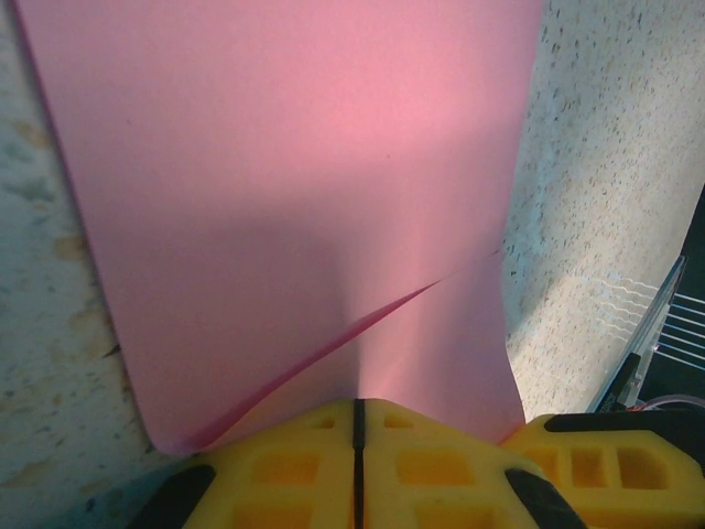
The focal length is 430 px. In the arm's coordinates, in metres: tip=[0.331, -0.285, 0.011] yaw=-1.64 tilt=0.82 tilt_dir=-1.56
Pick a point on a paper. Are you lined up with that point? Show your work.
Paper: at (297, 165)
Going straight down, the gripper lands at: (350, 416)
Gap right in the image ≈ -0.011 m
Gap up in the image ≈ 0.056 m
Image right, in the arm's axes = (cos(yaw), sin(yaw)) = (cos(-1.64), sin(-1.64)) = (-0.069, -0.998)
Image up, in the arm's axes = (-sin(yaw), cos(yaw)) = (0.998, -0.069)
Move = gap right × image right + gap up × image up = -0.011 × (-0.069, -0.998) + 0.056 × (0.998, -0.069) = (0.057, 0.007) m
Target = tip + move = (0.331, -0.285) + (0.057, 0.007) = (0.388, -0.278) m
Length of the move = √(0.057² + 0.007²) = 0.057 m
Lined up (within 0.02 m)? 0.057 ≥ 0.02, so no
